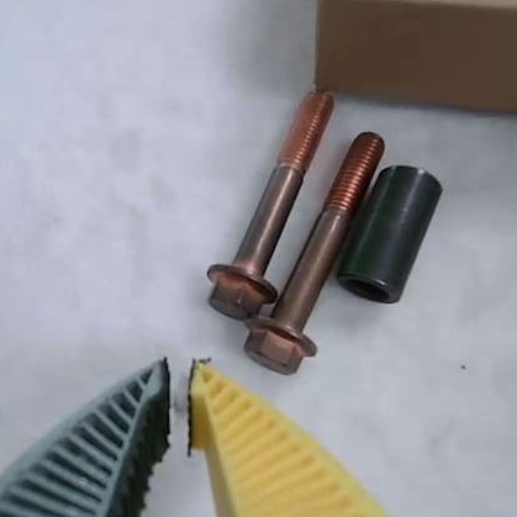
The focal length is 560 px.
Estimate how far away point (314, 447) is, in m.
0.10
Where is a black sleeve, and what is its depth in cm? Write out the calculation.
Position in the image: (391, 235)
Edge pixels: (362, 296), (412, 166)
Size in the image = sqrt((412 - 362)**2 + (296 - 166)**2) = 139 px
Actual size ~ 3.7 cm
Distance = focal length * actual size / size in the image = 560 * 3.7 / 139 = 14.9 cm
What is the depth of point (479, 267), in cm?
15.5
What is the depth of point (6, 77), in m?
0.20
